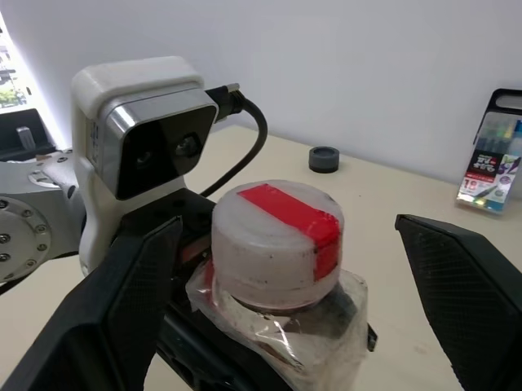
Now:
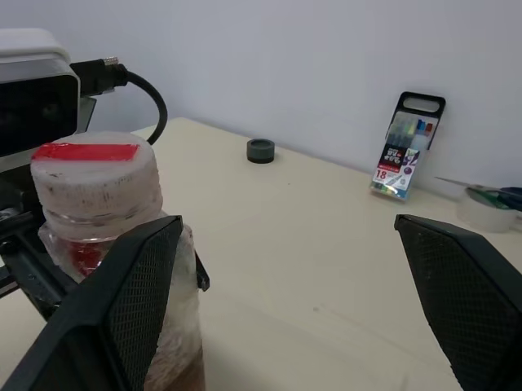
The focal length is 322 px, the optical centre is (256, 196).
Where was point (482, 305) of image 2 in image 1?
on the gripper
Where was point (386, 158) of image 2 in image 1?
[476, 166]
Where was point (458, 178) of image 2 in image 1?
out of view
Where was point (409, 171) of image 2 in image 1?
[507, 181]
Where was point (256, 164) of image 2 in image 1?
[319, 174]
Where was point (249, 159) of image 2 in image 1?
[311, 168]
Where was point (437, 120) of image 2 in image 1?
out of view
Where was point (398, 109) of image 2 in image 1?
[489, 109]
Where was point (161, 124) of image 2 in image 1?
[262, 143]
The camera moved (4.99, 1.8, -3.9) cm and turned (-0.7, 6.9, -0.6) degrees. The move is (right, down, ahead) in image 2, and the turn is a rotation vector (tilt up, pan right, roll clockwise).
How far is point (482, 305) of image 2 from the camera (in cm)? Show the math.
Same point in image 1: it moves with the camera, so can't triangulate
Depth ≈ 6.5 cm
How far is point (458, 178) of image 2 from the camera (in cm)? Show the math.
Same point in image 1: out of view, so can't triangulate
Depth ≈ 57.3 cm
